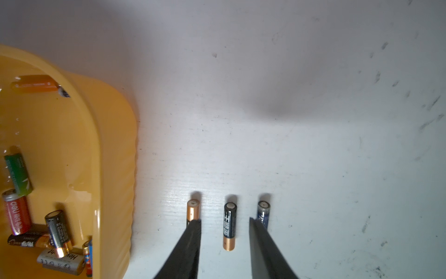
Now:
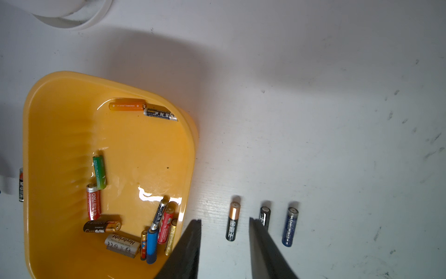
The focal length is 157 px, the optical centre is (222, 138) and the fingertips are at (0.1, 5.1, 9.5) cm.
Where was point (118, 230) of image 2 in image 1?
[53, 245]
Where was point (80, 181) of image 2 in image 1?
out of view
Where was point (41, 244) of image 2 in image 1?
out of view
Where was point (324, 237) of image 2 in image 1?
[304, 233]
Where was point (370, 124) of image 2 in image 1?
[353, 91]
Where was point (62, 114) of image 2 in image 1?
out of view
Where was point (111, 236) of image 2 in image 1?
[46, 252]
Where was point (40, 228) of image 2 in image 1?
out of view
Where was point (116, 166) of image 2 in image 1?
[40, 166]
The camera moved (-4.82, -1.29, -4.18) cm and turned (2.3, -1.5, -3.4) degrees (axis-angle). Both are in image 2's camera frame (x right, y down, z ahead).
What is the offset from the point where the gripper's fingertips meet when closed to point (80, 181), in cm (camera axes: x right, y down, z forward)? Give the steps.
In image 1: out of view, so can't triangulate
Depth ≈ 20.8 cm
Right of the camera ≈ -18.9 cm
Down from the camera ≈ 5.3 cm
From the fingertips = (right, down, depth) - fingertips = (-18.9, 5.3, 20.8) - (0.1, 5.1, 9.5) = (-19.0, 0.2, 11.3) cm
Would closing now pinch that exact spot? no
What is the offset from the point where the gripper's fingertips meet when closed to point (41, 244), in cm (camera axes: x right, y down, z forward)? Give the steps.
In image 1: out of view, so can't triangulate
Depth ≈ 17.4 cm
Right of the camera ≈ -20.2 cm
Down from the camera ≈ 11.0 cm
From the fingertips = (right, down, depth) - fingertips = (-20.2, 11.0, 17.4) - (0.1, 5.1, 9.5) = (-20.3, 5.9, 7.9) cm
Would closing now pinch that exact spot? no
